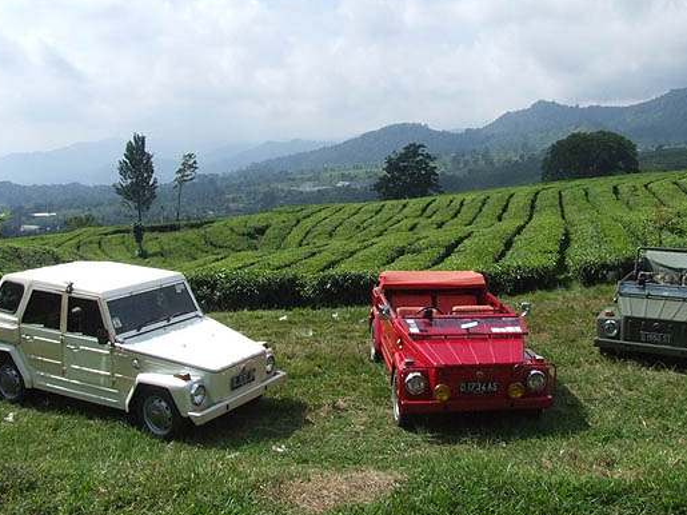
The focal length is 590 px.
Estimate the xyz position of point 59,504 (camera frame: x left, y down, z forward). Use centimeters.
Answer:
(218, 191, 459)

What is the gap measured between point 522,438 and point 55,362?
6056 millimetres

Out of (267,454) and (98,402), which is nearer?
(267,454)

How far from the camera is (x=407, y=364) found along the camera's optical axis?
694 centimetres

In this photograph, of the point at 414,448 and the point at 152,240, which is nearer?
the point at 414,448

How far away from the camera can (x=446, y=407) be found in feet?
21.9

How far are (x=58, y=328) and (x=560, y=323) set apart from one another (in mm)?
8891

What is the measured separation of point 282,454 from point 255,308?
30.6 feet

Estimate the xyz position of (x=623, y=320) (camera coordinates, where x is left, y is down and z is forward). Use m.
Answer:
(-4.31, 0.98, 8.88)

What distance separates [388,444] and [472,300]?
354 centimetres

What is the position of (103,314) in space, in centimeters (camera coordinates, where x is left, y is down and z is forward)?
(304, 72, 756)

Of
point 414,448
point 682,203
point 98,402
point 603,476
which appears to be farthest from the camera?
point 682,203

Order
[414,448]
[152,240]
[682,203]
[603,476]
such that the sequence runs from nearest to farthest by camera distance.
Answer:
[603,476], [414,448], [682,203], [152,240]

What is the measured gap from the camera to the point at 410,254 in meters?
22.1

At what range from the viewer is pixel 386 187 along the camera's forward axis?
78.7 m

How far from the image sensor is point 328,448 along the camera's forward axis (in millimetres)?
6565

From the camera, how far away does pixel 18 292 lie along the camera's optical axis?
8.34 m

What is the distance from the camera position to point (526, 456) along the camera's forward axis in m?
5.78

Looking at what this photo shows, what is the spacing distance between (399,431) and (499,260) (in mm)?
12095

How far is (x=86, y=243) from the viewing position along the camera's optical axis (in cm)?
5323

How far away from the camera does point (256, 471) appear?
5174mm

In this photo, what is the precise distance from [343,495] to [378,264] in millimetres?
15541

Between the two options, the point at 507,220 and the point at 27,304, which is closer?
the point at 27,304
